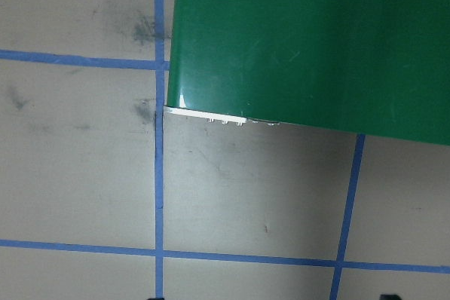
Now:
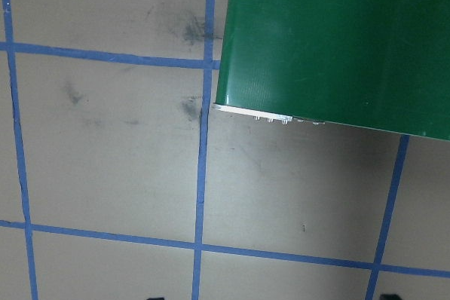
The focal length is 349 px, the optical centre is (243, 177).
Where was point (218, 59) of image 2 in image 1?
[169, 60]
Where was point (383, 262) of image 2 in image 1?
[345, 259]
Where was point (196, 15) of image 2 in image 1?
[145, 14]
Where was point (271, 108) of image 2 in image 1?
[225, 111]
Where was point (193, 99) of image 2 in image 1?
[146, 101]
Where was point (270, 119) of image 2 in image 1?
[225, 121]
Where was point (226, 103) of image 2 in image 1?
[178, 106]
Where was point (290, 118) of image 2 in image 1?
[244, 120]
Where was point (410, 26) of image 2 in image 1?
[359, 24]
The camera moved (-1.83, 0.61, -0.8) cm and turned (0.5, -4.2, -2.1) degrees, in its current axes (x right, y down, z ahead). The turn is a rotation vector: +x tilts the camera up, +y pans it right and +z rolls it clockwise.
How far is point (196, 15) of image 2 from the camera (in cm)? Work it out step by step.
In image 1: (145, 14)
Lens distortion: small
With the camera's turn undone = (145, 14) rotated by (-0.5, 4.2, 2.1) degrees = (178, 17)
Parallax in x = 178 - 196 = -18 px
Pixels from centre = 178 - 243 = -65 px
Depth = (focal length · move right - pixels from centre · move ahead) / parallax = (349 · (-1.83) - (-65) · (-0.8)) / (-18) = (-638.67 - 52) / (-18) = -690.67 / (-18) = 38.4 cm
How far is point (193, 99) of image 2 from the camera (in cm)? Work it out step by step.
In image 1: (146, 101)
Lens distortion: small
With the camera's turn undone = (146, 101) rotated by (-0.5, 4.2, 2.1) degrees = (176, 102)
Parallax in x = 176 - 193 = -17 px
Pixels from centre = 176 - 243 = -67 px
Depth = (focal length · move right - pixels from centre · move ahead) / parallax = (349 · (-1.83) - (-67) · (-0.8)) / (-17) = (-638.67 - 53.6) / (-17) = -692.27 / (-17) = 40.7 cm
